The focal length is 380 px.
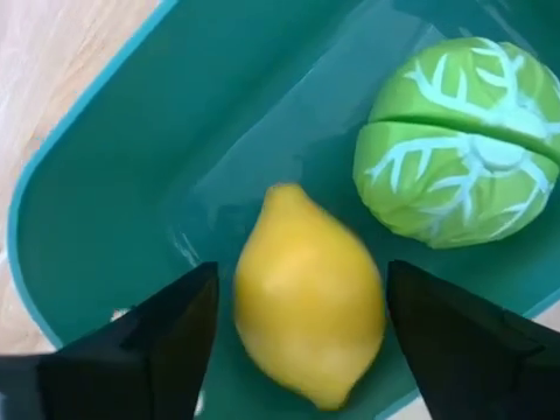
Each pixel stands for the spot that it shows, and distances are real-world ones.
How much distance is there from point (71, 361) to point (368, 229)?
0.355 ft

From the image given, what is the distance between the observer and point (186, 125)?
0.116 meters

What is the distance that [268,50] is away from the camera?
11.6 centimetres

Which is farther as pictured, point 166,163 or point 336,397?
point 166,163

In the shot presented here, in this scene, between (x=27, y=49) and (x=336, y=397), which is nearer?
(x=336, y=397)

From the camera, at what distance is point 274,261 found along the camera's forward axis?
0.096 meters

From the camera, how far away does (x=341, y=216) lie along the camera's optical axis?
13.3cm

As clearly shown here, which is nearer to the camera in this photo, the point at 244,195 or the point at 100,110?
the point at 100,110

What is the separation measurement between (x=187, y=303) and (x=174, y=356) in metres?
0.011

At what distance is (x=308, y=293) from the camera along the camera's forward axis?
0.092m

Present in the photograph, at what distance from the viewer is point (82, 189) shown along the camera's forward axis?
9.9 cm

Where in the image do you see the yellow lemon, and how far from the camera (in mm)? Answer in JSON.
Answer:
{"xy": [305, 296], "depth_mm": 92}

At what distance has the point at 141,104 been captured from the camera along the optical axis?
0.311 feet

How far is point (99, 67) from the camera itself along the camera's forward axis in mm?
141

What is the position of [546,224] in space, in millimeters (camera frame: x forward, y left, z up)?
(102, -71, -4)

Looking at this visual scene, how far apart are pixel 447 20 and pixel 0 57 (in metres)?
0.166

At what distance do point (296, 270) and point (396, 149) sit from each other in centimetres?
3.7

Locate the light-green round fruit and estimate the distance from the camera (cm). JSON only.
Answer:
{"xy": [462, 140], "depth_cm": 8.1}

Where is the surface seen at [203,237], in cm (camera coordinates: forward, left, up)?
(13.9, 2.9, -1.0)
